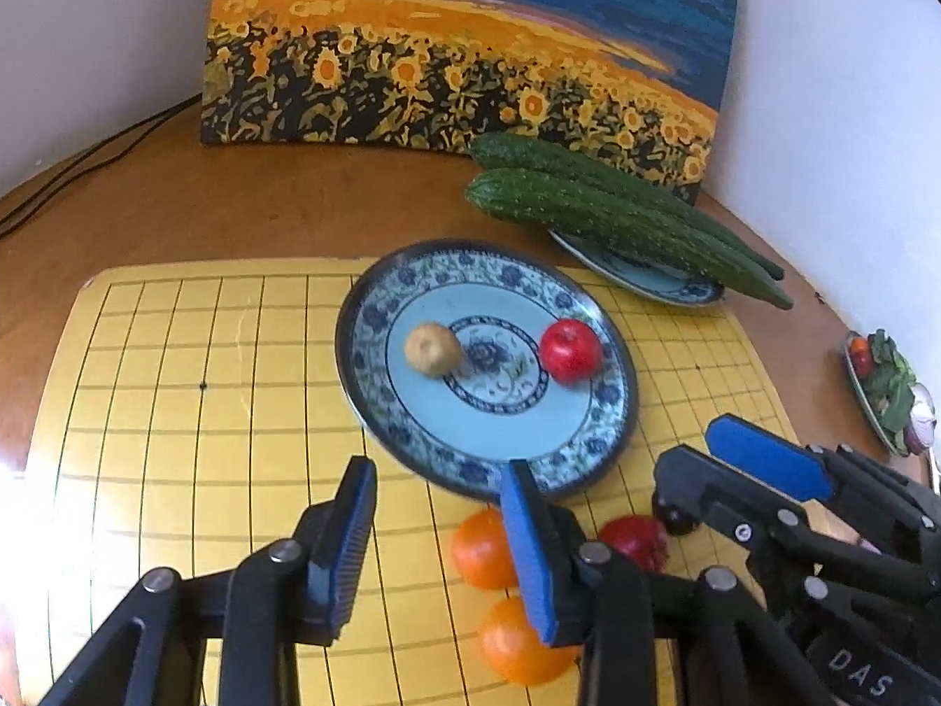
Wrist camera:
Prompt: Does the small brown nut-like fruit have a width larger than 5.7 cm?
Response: No

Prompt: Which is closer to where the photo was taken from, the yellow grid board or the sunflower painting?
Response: The yellow grid board, it seems.

